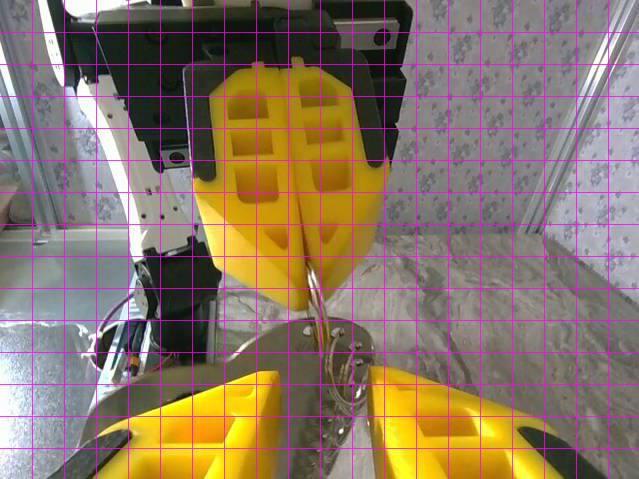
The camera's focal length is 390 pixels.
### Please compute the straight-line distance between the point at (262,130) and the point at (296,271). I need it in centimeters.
3.8 centimetres

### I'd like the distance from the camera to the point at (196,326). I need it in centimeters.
47.5 centimetres

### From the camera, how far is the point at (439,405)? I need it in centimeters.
7.2 centimetres

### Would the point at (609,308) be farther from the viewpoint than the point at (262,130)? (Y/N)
Y

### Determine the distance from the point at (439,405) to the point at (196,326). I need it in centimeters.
44.6 centimetres

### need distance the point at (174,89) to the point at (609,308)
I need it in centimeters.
78.5 centimetres

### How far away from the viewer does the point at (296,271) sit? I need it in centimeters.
9.1 centimetres

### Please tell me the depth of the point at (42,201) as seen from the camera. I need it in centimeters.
66.8 centimetres

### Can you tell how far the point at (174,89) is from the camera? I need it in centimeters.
12.8 centimetres

